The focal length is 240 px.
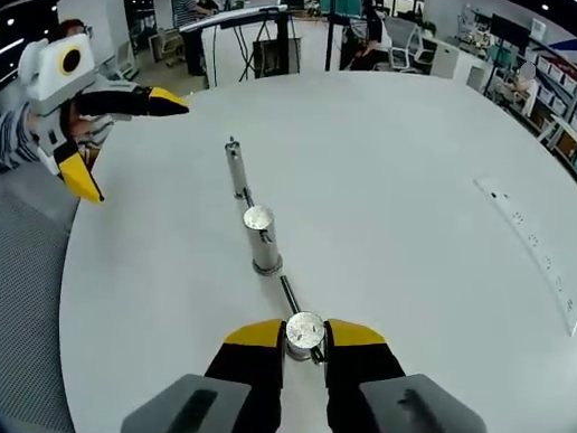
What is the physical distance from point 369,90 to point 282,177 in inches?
13.84

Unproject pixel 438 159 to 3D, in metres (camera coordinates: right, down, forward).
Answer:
(0.228, -0.087, 0.300)

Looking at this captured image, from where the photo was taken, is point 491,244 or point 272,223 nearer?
point 272,223

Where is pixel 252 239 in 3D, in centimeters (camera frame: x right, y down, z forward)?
(-2.5, 1.6, 16.0)

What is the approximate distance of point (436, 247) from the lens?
0.681 ft

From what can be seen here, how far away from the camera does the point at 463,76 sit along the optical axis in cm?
209.7

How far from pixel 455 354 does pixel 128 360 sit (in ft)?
0.926

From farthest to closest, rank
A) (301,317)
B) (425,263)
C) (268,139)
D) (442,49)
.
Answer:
(442,49) > (268,139) > (425,263) > (301,317)

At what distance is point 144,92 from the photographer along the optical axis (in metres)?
0.184

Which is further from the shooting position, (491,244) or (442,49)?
(442,49)

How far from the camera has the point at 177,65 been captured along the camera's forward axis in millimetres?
3200

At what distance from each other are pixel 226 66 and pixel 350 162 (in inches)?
70.83

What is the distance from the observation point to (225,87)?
0.460 metres

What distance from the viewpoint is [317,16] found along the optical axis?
1362mm

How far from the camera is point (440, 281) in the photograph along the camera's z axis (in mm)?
185

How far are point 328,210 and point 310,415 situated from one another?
18.9 cm

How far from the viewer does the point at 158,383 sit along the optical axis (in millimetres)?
132

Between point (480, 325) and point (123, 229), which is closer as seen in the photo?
point (480, 325)

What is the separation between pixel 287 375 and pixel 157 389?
0.108 m

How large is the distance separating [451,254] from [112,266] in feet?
1.166

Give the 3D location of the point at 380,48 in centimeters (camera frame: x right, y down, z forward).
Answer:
(87.4, -160.3, 171.2)

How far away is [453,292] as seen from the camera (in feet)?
0.578

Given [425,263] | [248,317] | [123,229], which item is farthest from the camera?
[123,229]
